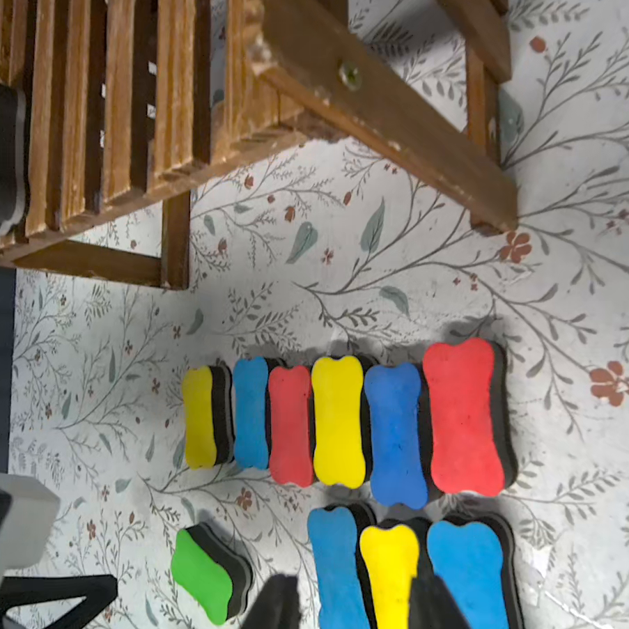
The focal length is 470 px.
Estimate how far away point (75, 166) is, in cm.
21.5
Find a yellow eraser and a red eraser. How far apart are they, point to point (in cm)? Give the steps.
Yellow eraser: pixel (389, 547), depth: about 25.0 cm
Red eraser: pixel (473, 466), depth: about 22.7 cm
Offset across the image: about 6.1 cm
Depth offset = 25.0 - 22.7 = 2.3 cm
Total distance = sqrt(offset across the image^2 + depth offset^2) = sqrt(6.1^2 + 2.3^2) = 6.5 cm
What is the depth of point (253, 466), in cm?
32.0
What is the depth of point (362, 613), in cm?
25.8
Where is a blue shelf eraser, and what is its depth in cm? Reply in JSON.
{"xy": [250, 370], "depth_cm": 32.9}
